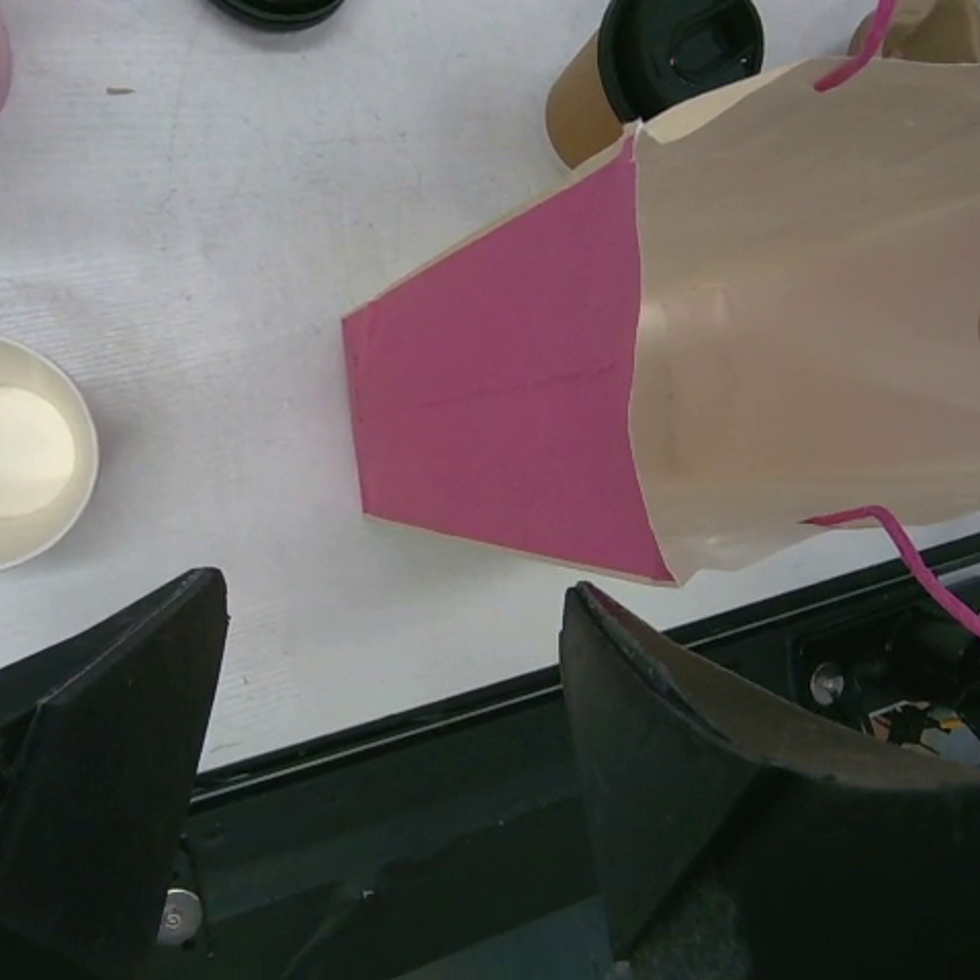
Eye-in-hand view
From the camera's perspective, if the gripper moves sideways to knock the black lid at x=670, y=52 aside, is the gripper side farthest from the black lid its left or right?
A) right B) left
B

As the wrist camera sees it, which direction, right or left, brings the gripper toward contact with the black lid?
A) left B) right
B

